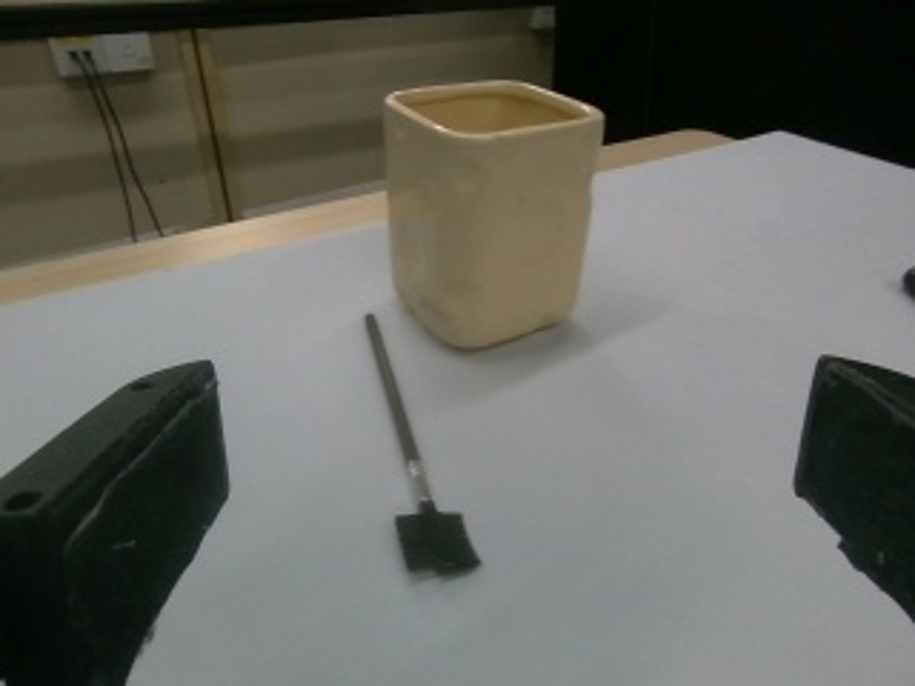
From one end to the other, the cup at (x=493, y=210) is roughly 136 mm.
The cup at (x=493, y=210) has a width of 95 mm.
Measured from the camera, the thin brush at (x=410, y=447) is 251 mm away.
